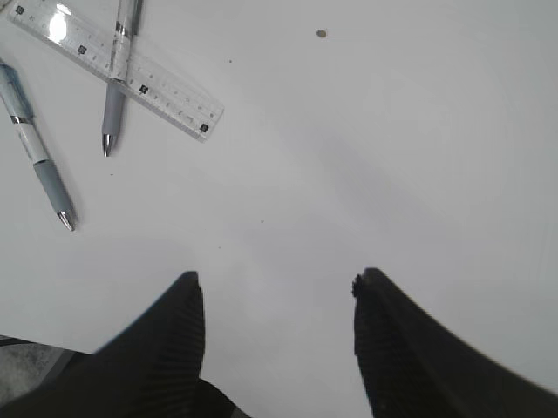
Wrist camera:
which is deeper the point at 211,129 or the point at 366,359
The point at 211,129 is deeper.

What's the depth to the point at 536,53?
11.0 inches, roughly.

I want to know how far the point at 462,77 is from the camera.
Roughly 11.3 inches.

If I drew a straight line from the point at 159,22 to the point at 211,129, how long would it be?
Somewhere around 3.4 inches.

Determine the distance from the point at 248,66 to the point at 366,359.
They're about 9.5 inches apart.

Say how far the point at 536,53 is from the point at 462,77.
About 1.9 inches.

